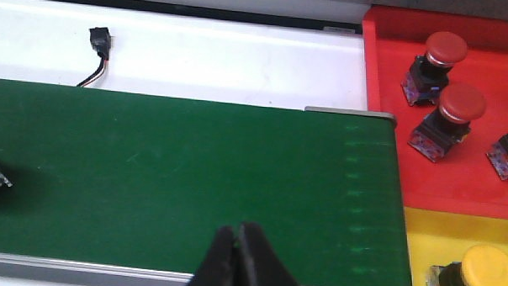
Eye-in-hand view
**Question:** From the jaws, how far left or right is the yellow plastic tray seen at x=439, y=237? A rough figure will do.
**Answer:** 18 centimetres right

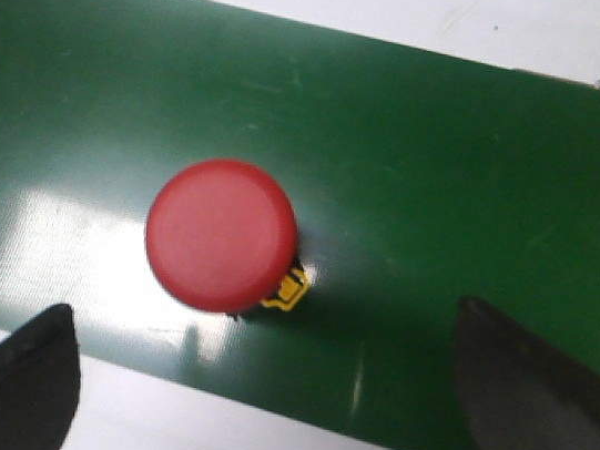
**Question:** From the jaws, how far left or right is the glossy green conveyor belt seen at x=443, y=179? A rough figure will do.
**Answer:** 6 centimetres right

